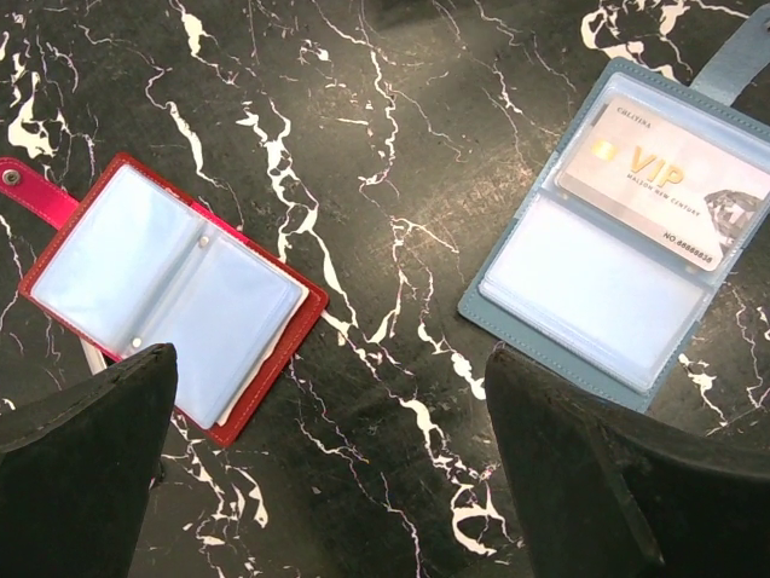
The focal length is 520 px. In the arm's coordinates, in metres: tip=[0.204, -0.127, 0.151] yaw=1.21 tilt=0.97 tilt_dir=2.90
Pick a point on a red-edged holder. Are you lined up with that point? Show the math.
Red-edged holder: pixel (167, 296)
Where the gripper would land if lowered straight down: (375, 349)
Offset right in the image ~ -0.119 m
Offset up in the image ~ 0.030 m
Image right, in the arm's axes = (cos(yaw), sin(yaw)) = (cos(1.21), sin(1.21)) = (0.353, 0.936)
Image up, in the arm's axes = (-sin(yaw), cos(yaw)) = (-0.936, 0.353)
Move = offset right * image right + offset up * image up = -0.119 * (0.353, 0.936) + 0.030 * (-0.936, 0.353) = (-0.070, -0.101) m
Goal = tip + move = (0.204, -0.127) + (-0.070, -0.101) = (0.134, -0.228) m
Distance to move = sqrt((-0.070)**2 + (-0.101)**2) = 0.123 m
Lined up (within 0.02 m)? 0.123 >= 0.02, so no
